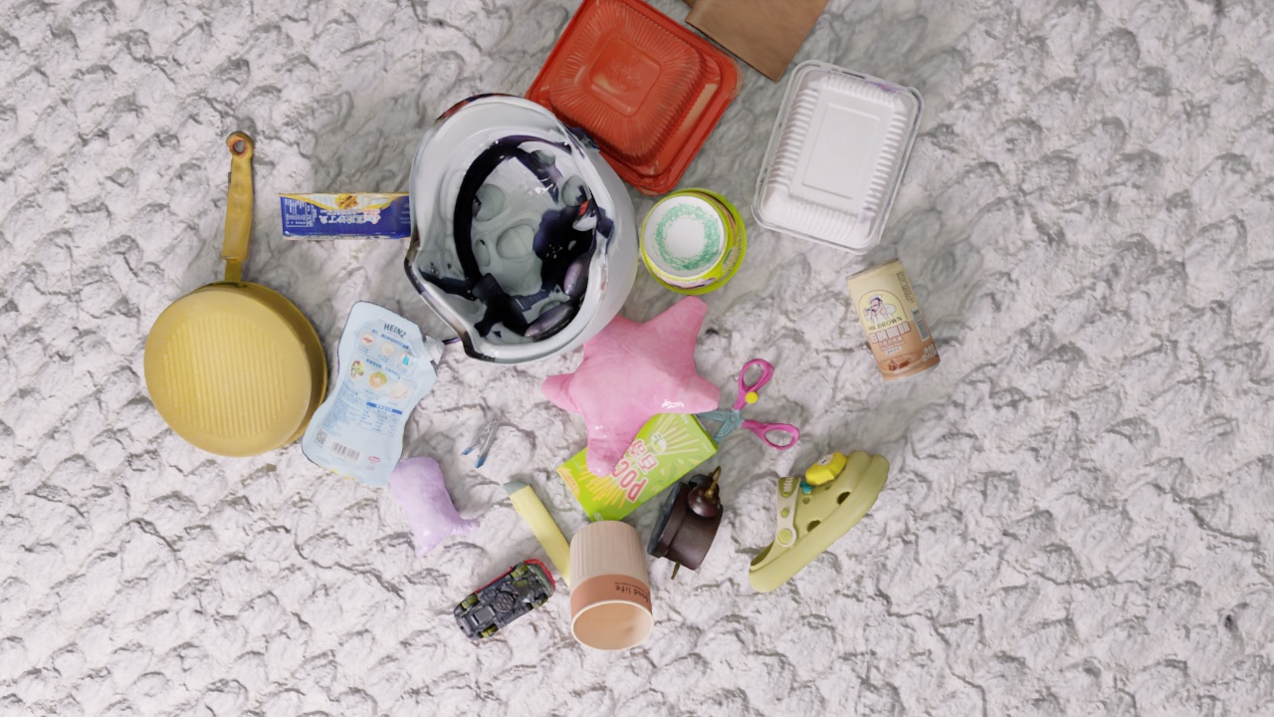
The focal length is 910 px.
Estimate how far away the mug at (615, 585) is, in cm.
94.7
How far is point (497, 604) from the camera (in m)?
0.977
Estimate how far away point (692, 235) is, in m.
0.839
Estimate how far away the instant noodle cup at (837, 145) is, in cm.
90.1
